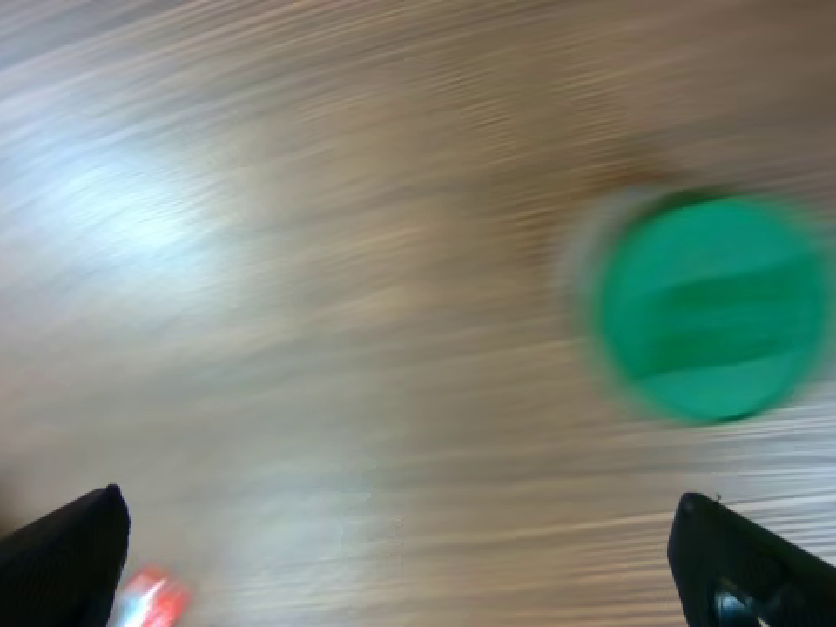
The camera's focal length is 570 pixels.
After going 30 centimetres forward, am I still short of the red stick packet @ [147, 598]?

no

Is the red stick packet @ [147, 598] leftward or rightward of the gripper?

left

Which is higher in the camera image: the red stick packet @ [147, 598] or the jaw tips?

the jaw tips

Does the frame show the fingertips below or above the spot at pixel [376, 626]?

above

